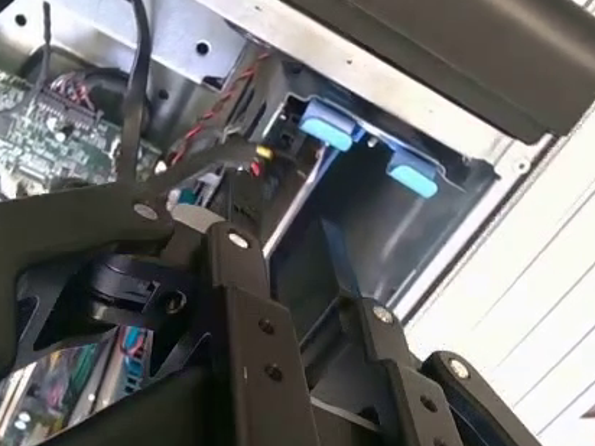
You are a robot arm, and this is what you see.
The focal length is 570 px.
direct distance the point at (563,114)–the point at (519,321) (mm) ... 284
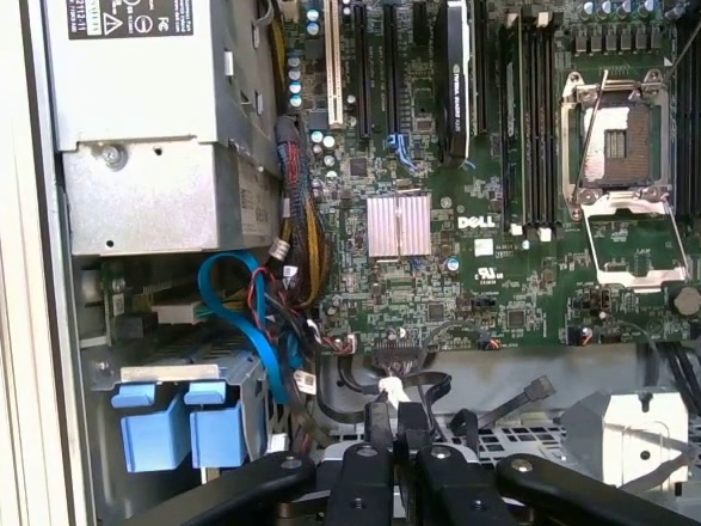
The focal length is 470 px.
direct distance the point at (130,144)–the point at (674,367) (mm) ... 391
